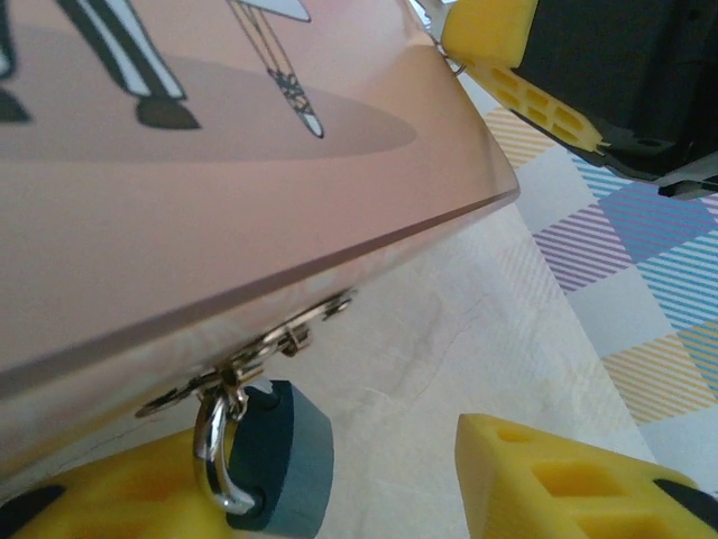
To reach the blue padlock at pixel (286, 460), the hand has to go left.
